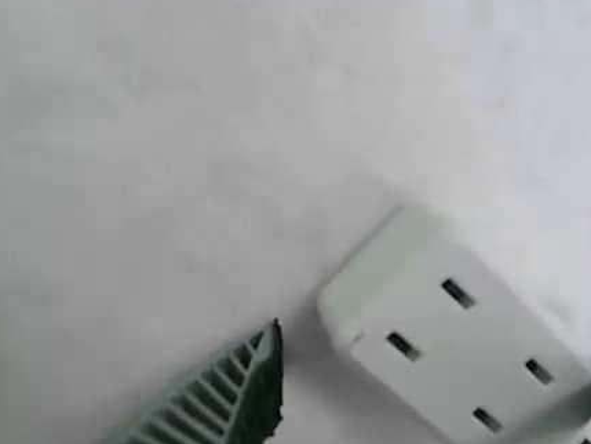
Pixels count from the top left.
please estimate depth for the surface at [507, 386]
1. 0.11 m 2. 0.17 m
1.

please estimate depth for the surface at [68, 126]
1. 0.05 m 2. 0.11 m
2.

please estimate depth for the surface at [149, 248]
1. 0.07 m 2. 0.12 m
2.

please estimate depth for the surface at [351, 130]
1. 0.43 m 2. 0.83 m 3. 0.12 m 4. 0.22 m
3.

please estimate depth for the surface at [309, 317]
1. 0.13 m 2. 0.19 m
1.

